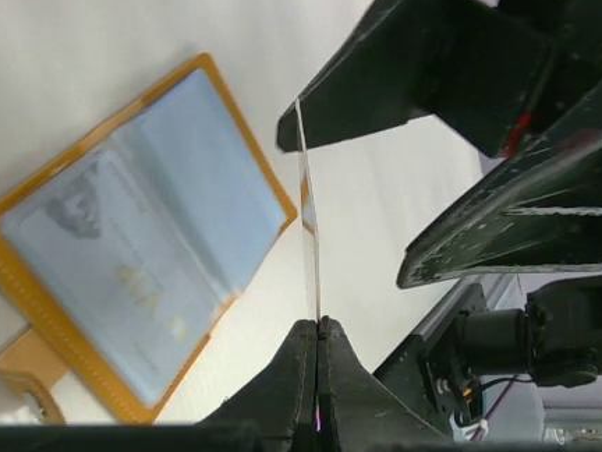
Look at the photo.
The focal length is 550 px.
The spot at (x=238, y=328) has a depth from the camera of 278 millimeters.
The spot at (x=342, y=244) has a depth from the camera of 381 millimeters.
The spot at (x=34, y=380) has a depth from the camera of 182 millimeters.
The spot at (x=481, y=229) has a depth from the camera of 151 millimeters.
